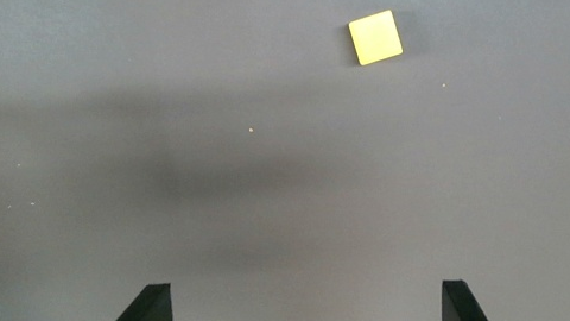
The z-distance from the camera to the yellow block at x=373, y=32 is 0.501 m.
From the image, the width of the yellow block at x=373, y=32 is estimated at 0.049 m.
